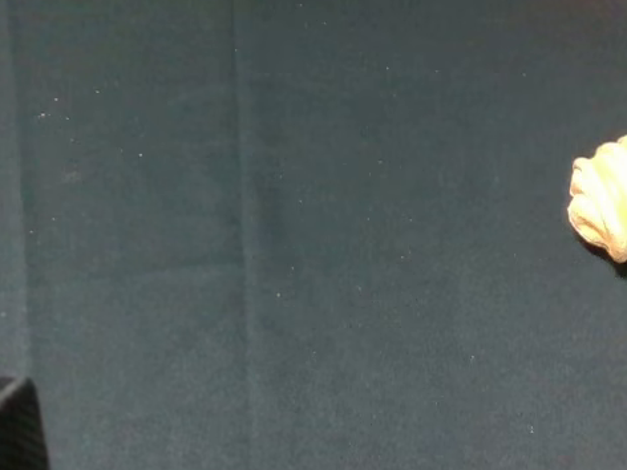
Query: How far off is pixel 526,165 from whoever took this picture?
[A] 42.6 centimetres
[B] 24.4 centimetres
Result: [A]
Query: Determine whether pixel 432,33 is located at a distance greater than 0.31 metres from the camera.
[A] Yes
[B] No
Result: [A]
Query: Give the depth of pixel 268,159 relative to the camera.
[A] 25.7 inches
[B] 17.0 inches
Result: [B]
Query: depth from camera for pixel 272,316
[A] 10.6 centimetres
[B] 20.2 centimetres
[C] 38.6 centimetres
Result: [C]
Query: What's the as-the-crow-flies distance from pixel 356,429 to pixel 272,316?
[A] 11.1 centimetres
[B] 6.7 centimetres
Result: [B]
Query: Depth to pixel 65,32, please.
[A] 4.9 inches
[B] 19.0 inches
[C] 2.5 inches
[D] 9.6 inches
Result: [B]
